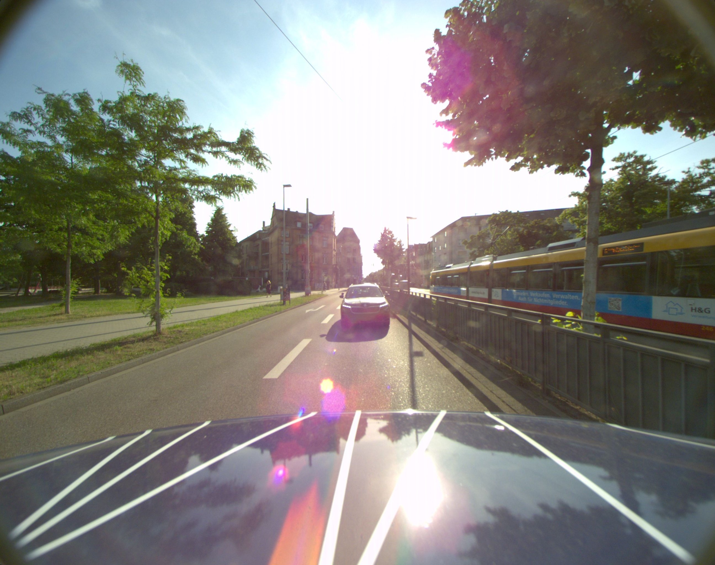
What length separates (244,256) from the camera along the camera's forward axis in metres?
61.6

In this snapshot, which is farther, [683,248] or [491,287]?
[491,287]

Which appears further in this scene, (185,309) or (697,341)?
(185,309)

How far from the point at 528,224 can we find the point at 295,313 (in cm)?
4143

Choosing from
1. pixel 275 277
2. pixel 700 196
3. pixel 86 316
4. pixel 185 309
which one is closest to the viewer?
pixel 86 316

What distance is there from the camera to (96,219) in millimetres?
6120

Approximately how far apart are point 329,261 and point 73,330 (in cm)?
4868

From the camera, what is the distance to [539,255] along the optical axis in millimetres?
12153

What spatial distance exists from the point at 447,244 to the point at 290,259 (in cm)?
3908

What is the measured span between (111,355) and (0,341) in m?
4.05

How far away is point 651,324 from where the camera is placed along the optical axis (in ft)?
23.5

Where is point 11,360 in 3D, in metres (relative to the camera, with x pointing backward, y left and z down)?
(-5.36, 7.41, 1.61)

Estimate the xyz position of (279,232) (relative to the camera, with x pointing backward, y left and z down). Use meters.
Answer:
(-50.98, 16.22, -10.72)

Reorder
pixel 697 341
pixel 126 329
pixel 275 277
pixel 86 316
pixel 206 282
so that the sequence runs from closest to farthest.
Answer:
1. pixel 697 341
2. pixel 126 329
3. pixel 86 316
4. pixel 206 282
5. pixel 275 277

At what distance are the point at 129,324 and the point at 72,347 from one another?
3.44 meters

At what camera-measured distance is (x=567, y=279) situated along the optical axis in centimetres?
1309

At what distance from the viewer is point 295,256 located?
52.1 meters

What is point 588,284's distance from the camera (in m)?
2.94

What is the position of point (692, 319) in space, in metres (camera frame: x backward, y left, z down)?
(-6.25, -8.32, 0.85)

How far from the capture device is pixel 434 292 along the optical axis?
28.8m

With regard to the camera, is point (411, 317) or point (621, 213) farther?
point (621, 213)

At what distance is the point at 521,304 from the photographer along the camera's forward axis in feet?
42.7

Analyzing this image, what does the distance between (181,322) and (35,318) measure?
648 centimetres
